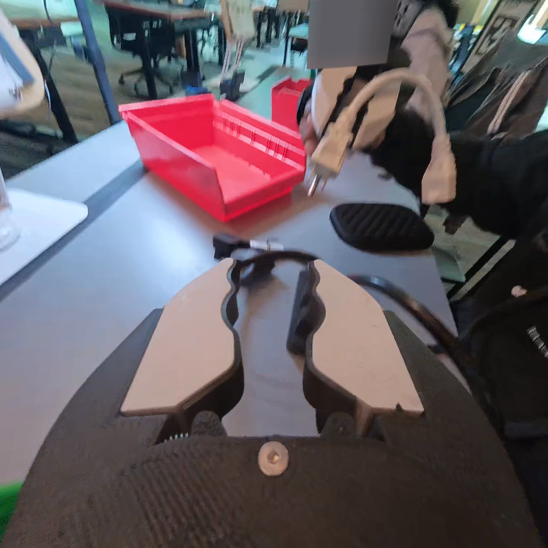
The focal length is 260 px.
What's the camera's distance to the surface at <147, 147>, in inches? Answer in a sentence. The distance between the lens and the surface at <147, 147> is 19.2in.
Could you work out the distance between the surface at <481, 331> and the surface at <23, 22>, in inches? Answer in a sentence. The straight-line distance between the surface at <481, 331> and the surface at <23, 22> is 88.5in.
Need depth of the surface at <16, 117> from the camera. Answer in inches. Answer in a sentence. The surface at <16, 117> sits 90.2in from the camera.
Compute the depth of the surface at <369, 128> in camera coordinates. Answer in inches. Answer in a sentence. Seen from the camera, the surface at <369, 128> lies at a depth of 8.4in.
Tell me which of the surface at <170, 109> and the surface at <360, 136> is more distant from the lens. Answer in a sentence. As for the surface at <170, 109> and the surface at <360, 136>, the farther away is the surface at <170, 109>.
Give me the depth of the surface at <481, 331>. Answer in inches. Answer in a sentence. From where the picture was taken, the surface at <481, 331> is about 12.6in away.
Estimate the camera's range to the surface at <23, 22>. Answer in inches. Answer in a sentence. Seen from the camera, the surface at <23, 22> lies at a depth of 52.6in.
